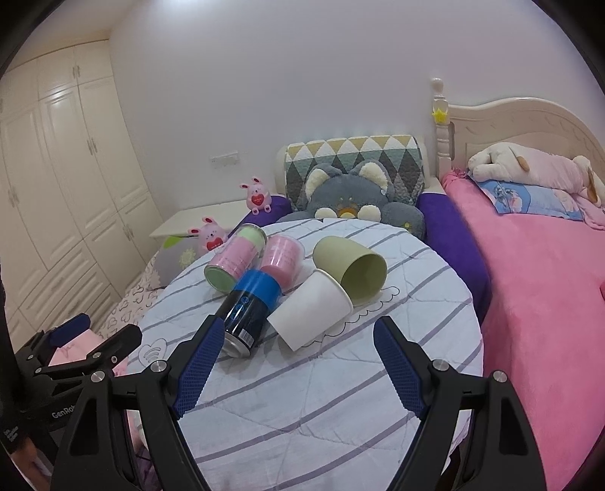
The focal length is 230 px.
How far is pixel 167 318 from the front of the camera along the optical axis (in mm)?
360

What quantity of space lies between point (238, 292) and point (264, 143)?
1187mm

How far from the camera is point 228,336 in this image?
24.8 cm

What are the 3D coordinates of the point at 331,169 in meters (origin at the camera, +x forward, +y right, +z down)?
(0.954, 0.148, -0.385)

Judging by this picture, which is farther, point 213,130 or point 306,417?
point 213,130

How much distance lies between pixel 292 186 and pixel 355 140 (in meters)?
0.39

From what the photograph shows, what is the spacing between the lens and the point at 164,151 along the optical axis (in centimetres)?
144.8

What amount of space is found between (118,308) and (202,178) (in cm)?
107.7

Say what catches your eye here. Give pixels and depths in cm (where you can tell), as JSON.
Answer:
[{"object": "white paper cup", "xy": [314, 310], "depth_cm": 25.7}, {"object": "olive green cup", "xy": [350, 264]}, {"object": "pink bed", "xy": [548, 283]}, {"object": "pink cup", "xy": [284, 259], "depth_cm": 35.7}, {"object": "pink-and-green can", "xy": [235, 257], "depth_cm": 37.9}, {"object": "blue-black can", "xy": [248, 308], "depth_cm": 27.7}]

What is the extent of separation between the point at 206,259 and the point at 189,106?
1.30 m

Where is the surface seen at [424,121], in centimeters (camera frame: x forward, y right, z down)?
(87.9, 62.5, -67.7)

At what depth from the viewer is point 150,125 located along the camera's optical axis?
132.2 centimetres

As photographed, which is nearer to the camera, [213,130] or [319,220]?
[319,220]

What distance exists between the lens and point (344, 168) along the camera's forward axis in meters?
0.99

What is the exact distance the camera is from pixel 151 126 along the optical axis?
1328 mm

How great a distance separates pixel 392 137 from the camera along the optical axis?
3.099 ft

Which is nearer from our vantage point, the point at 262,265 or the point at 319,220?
the point at 262,265

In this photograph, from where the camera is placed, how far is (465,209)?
0.71 m
